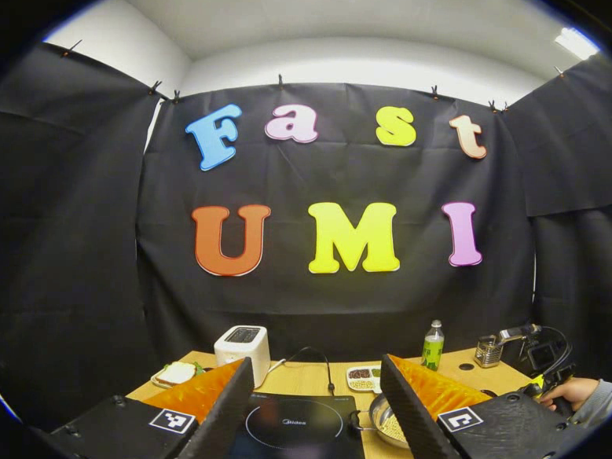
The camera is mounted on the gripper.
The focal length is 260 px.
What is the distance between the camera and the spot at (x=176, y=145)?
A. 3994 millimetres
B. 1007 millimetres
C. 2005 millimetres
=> B. 1007 millimetres
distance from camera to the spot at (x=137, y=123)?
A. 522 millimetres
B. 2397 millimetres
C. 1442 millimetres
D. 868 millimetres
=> D. 868 millimetres
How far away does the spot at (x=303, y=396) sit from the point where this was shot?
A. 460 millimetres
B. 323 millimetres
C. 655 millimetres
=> A. 460 millimetres
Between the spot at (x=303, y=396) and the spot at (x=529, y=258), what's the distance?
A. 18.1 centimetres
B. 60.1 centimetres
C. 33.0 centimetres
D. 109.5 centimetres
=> D. 109.5 centimetres
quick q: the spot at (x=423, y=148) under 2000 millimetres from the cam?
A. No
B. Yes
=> B. Yes
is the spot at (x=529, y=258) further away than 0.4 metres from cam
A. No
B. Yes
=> B. Yes
